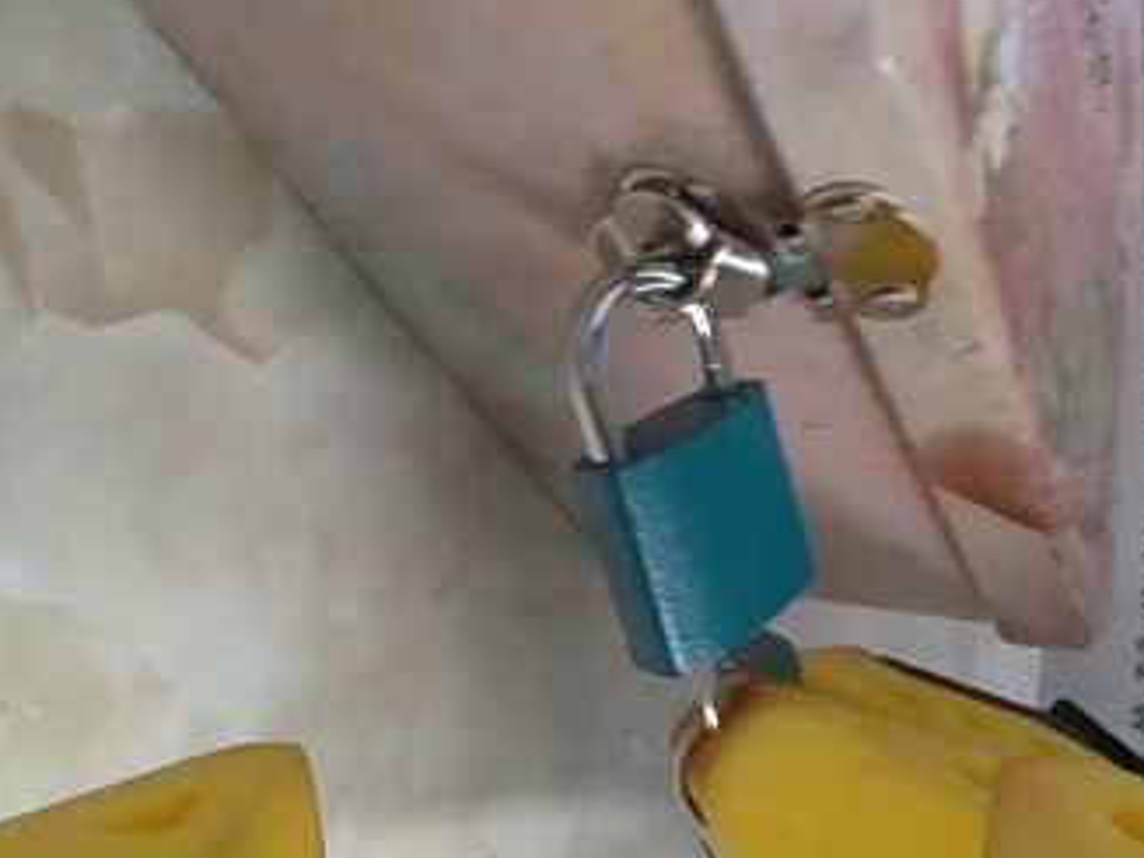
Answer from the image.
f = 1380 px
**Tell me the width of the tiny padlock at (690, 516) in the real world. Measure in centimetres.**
Around 2.3 centimetres.

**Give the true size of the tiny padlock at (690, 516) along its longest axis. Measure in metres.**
Around 0.041 metres.

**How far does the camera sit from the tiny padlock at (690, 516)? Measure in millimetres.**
Around 144 millimetres.

